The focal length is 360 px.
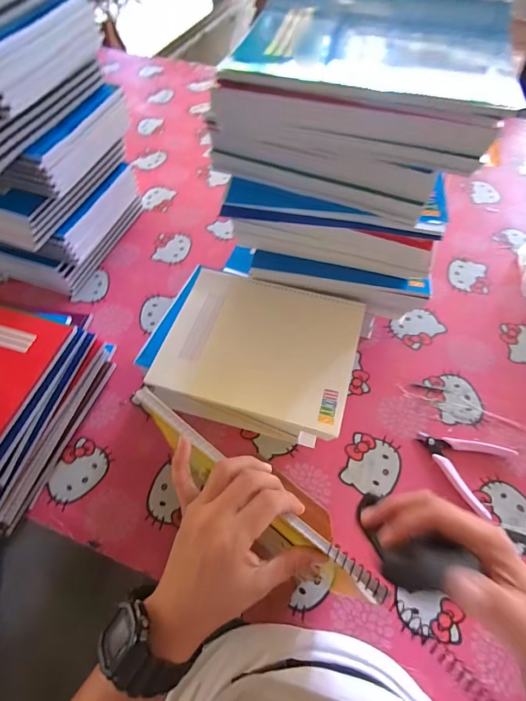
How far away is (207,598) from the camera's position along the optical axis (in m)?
0.241

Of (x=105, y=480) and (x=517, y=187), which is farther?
(x=517, y=187)

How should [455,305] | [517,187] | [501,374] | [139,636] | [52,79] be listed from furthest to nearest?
[517,187] → [455,305] → [501,374] → [52,79] → [139,636]

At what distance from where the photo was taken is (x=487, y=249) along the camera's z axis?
69.0 centimetres

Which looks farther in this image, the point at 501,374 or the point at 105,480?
the point at 501,374

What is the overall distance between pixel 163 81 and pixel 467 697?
1.419 metres

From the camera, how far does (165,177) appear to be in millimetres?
831

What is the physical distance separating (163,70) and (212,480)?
1271 millimetres

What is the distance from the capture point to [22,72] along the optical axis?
42.1 centimetres

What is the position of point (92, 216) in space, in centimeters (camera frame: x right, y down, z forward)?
(-28.4, -22.3, 60.8)

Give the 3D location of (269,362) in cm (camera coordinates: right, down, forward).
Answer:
(0.9, 1.7, 49.3)

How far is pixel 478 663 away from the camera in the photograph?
1.265 feet

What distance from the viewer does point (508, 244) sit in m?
0.696

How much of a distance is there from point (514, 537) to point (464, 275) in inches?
16.82

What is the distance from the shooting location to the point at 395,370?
1.835 ft

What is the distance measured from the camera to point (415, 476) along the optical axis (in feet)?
1.574

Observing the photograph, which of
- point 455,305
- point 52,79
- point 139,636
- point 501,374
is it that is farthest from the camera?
point 455,305

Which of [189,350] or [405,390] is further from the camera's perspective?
[405,390]

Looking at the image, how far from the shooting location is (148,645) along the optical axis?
24.0 centimetres

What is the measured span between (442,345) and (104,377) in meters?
0.531

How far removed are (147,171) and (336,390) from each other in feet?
2.235

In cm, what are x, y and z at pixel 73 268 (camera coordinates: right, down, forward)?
(-31.9, -13.9, 61.4)

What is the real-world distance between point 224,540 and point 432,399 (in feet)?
1.345
